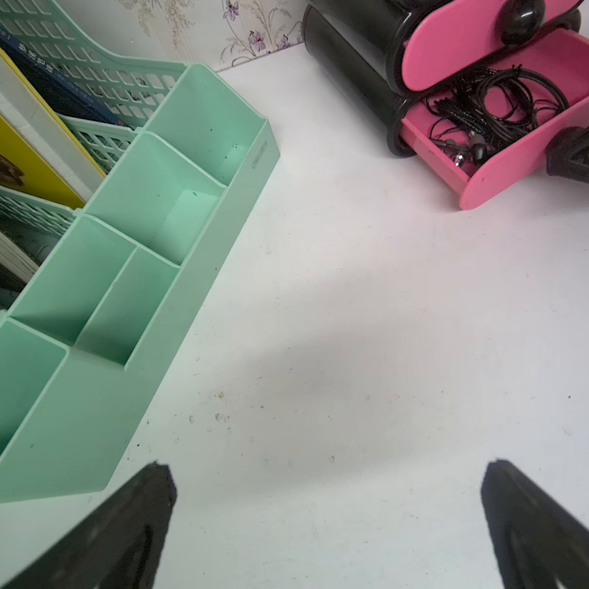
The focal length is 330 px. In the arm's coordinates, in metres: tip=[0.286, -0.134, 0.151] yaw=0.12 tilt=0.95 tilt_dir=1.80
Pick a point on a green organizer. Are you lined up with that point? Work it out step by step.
Green organizer: at (190, 214)
Going straight down, the gripper lands at: (361, 473)
Gap right in the picture ≈ -0.148 m
Gap up in the picture ≈ 0.201 m
Picture right, in the arm's axes = (cos(yaw), sin(yaw)) = (cos(0.12), sin(0.12)) = (0.993, 0.120)
Picture up, in the arm's axes = (-sin(yaw), cos(yaw)) = (-0.120, 0.993)
Move = gap right · picture right + gap up · picture up = -0.148 · (0.993, 0.120) + 0.201 · (-0.120, 0.993) = (-0.171, 0.182) m
New position = tip + move = (0.286, -0.134) + (-0.171, 0.182) = (0.115, 0.048) m
Length of the move = √((-0.171)² + 0.182²) = 0.250 m
Lined up (within 0.02 m)? 0.250 ≥ 0.02, so no
